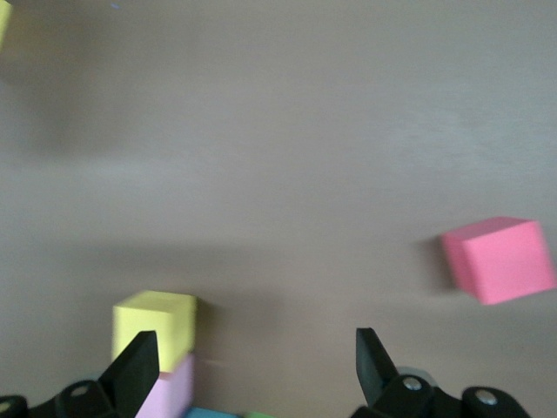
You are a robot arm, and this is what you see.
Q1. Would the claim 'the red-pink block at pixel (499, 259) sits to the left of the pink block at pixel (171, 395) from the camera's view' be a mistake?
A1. yes

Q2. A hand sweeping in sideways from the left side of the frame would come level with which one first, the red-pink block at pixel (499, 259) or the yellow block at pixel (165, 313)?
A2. the yellow block

